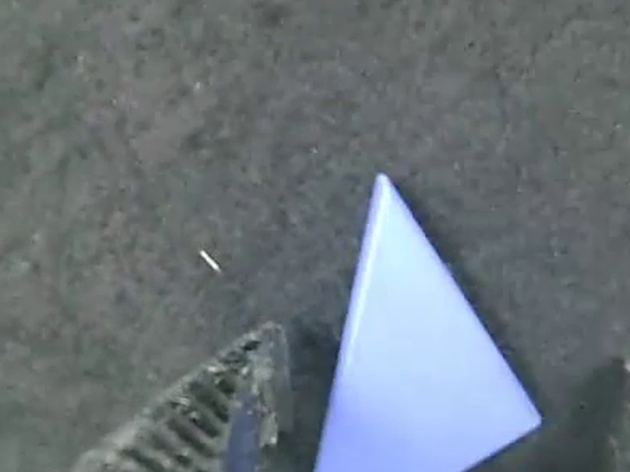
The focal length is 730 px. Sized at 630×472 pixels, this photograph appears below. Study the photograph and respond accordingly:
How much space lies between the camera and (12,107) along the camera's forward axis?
13.3 centimetres

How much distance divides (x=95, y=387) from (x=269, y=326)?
38 mm

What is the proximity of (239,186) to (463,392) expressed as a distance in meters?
0.054

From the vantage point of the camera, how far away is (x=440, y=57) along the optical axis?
134 mm

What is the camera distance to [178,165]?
0.442ft

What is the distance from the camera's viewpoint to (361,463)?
0.406 ft

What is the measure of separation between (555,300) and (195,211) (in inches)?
2.74

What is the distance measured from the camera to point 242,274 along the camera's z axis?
13.6cm

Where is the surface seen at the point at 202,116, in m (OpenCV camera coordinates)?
(-0.021, -0.022, 0.134)

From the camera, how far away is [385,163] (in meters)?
0.135

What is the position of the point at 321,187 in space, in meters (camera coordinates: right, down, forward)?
(0.001, -0.009, 0.135)

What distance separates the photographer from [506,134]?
0.443 ft

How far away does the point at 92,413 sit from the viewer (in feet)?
0.452

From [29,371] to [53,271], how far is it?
1.9 centimetres

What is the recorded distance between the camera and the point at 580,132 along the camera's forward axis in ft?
0.445

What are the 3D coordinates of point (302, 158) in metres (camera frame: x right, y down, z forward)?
(-0.002, -0.014, 0.135)

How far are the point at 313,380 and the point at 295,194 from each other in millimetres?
35

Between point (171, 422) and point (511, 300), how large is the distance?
6.9 cm
